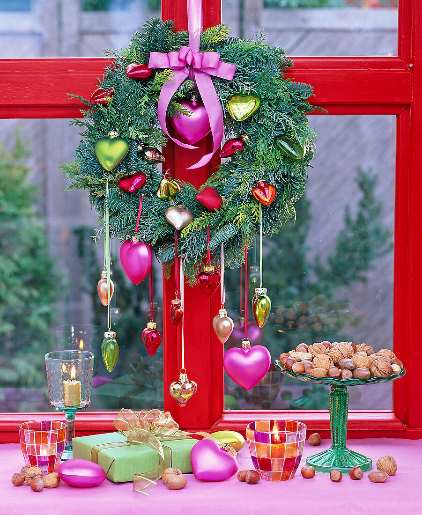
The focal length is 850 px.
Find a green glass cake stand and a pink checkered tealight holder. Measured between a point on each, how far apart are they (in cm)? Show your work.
Green glass cake stand: pixel (338, 422), depth ≈ 143.0 cm
Pink checkered tealight holder: pixel (276, 447), depth ≈ 136.1 cm
Offset across the image ≈ 11.3 cm
Depth offset = 143.0 − 136.1 = 6.9 cm
Distance = √(offset across the image² + depth offset²) = √(11.3² + 6.9²) = 13.2 cm
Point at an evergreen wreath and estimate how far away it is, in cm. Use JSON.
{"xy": [229, 174], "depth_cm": 149.0}
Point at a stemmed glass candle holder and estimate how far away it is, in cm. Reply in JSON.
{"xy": [70, 386], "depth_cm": 145.0}
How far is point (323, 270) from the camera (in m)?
1.64
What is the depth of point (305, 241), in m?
1.64
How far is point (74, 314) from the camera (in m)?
1.66
